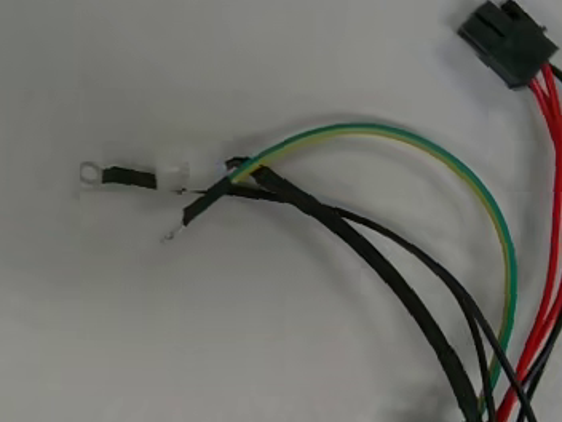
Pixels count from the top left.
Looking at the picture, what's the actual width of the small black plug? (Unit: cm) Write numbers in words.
three centimetres
